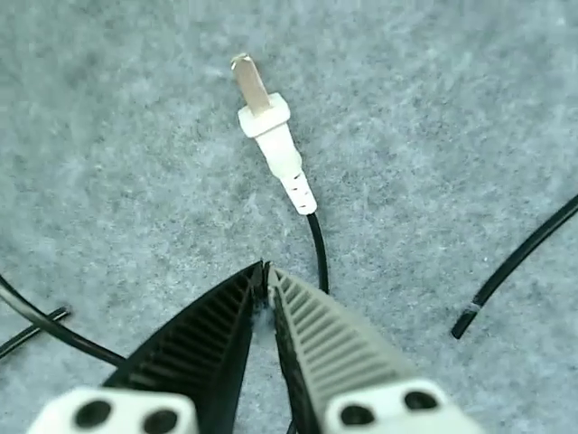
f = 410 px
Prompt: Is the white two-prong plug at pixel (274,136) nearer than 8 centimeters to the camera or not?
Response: Nope.

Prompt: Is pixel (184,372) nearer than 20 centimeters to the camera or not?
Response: Yep.

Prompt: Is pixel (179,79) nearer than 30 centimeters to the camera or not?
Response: Yep.

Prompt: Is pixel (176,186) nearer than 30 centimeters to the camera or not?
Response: Yep.

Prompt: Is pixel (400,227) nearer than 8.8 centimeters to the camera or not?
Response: Nope.

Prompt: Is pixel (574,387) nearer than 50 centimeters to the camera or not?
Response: Yep.

